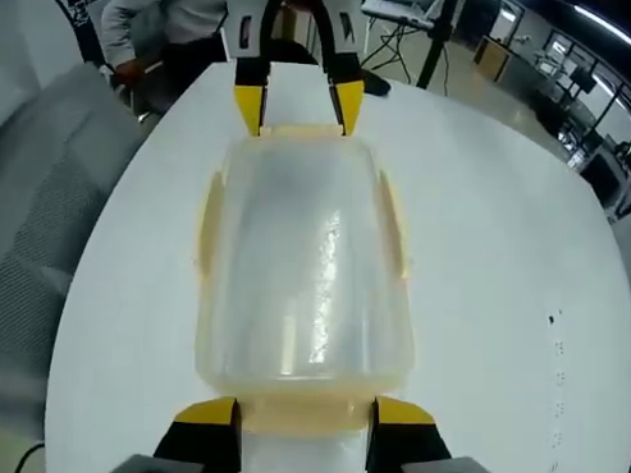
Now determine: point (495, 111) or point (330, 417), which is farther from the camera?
point (495, 111)
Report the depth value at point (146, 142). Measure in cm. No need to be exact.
31
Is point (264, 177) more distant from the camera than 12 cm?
Yes.
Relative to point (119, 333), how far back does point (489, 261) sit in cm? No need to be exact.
10
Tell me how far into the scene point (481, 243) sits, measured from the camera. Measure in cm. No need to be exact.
29
